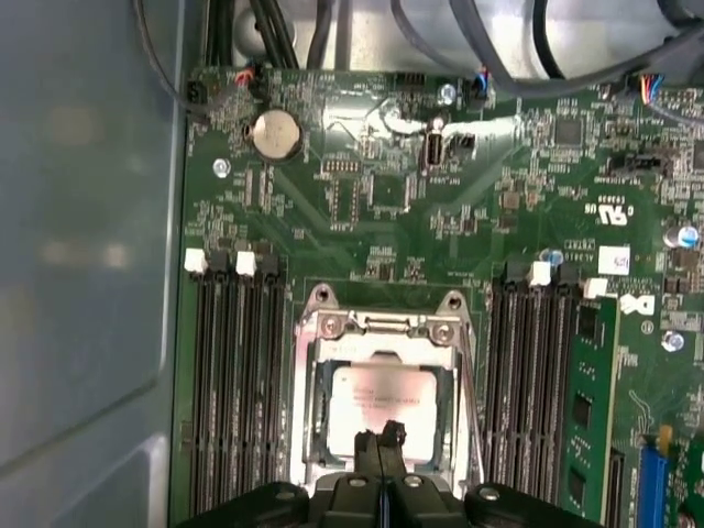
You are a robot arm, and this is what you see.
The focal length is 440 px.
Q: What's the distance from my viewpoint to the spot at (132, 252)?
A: roughly 6.1 inches
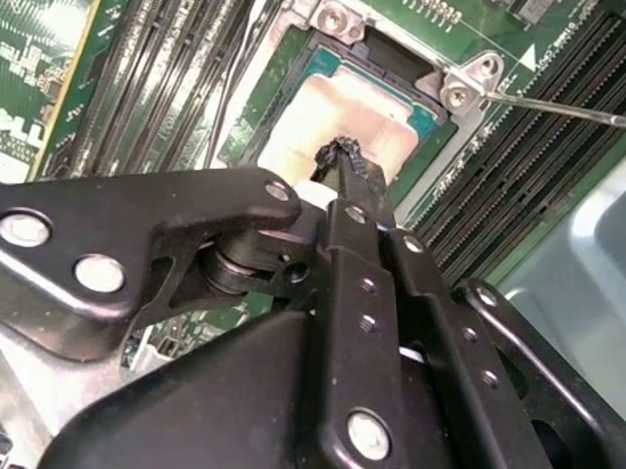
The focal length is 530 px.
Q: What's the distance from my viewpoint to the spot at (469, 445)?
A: roughly 3.0 inches
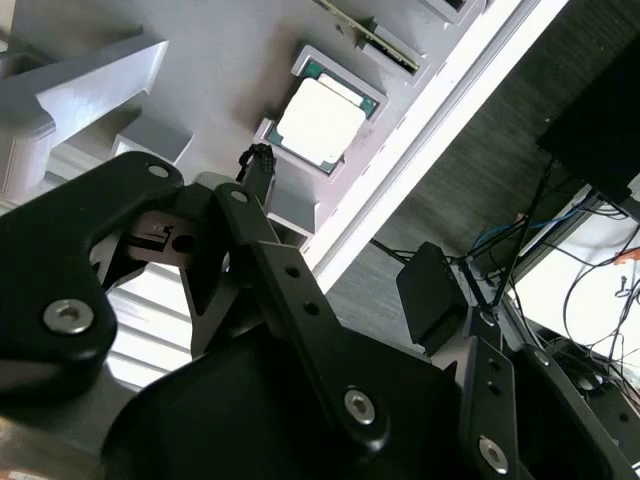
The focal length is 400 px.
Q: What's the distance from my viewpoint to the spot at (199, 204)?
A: roughly 4.2 inches
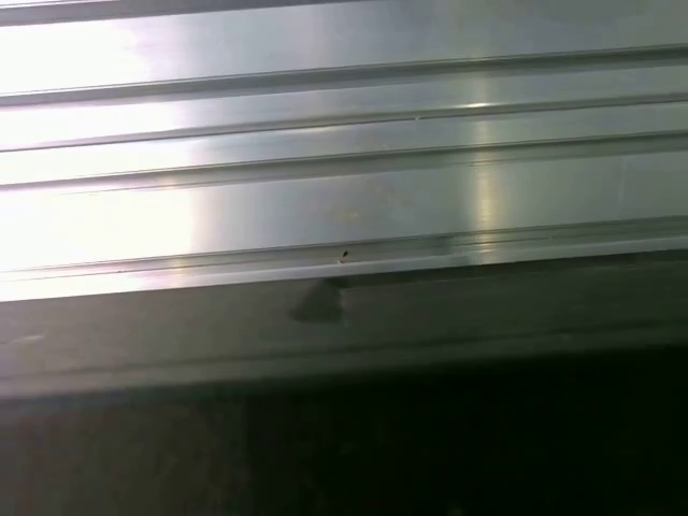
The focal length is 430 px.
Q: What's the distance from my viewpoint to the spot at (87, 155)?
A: roughly 8.0 inches
